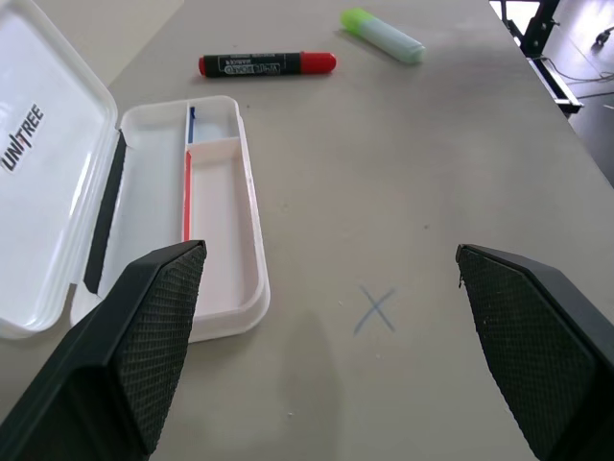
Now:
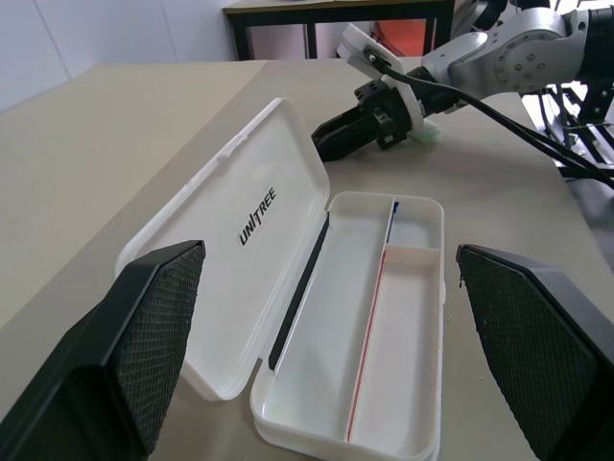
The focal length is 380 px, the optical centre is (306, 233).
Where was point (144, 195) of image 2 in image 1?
hidden
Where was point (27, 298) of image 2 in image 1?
out of view
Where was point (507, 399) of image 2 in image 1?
on the gripper
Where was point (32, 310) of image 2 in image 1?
out of view
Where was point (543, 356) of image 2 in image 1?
on the gripper
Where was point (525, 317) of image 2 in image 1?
on the gripper
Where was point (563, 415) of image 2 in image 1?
on the gripper
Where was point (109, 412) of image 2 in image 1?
on the gripper
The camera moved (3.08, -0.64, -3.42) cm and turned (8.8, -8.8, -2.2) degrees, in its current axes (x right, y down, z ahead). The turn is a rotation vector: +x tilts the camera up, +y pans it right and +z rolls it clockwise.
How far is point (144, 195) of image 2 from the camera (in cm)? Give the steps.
Same point in image 1: hidden, so can't triangulate
Depth ≈ 36.1 cm
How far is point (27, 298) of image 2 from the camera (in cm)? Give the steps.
Same point in image 1: out of view, so can't triangulate
Depth ≈ 25.8 cm
